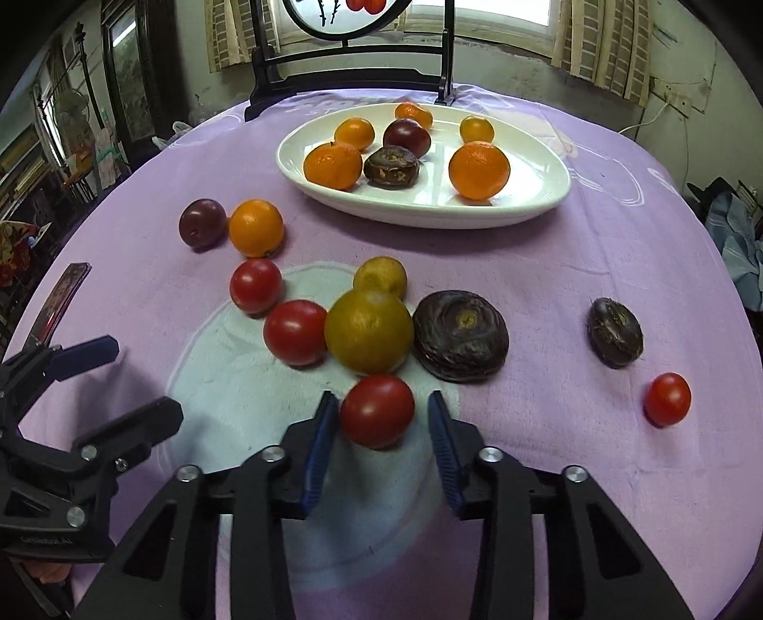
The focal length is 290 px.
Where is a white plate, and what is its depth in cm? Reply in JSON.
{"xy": [539, 181], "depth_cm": 21.0}
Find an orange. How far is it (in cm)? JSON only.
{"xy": [478, 169], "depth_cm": 16.8}
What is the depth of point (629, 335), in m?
0.12
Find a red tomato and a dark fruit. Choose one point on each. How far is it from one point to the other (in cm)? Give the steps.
Red tomato: pixel (377, 409), depth ≈ 10.3 cm
Dark fruit: pixel (462, 334), depth ≈ 12.2 cm
Difference in the image plane ≈ 4.4 cm
Depth difference = 12.2 - 10.3 = 1.9 cm
Straight-line distance = sqrt(difference in the image plane^2 + depth difference^2) = sqrt(4.4^2 + 1.9^2) = 4.8 cm
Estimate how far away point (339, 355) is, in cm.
11.6
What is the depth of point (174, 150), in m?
0.33
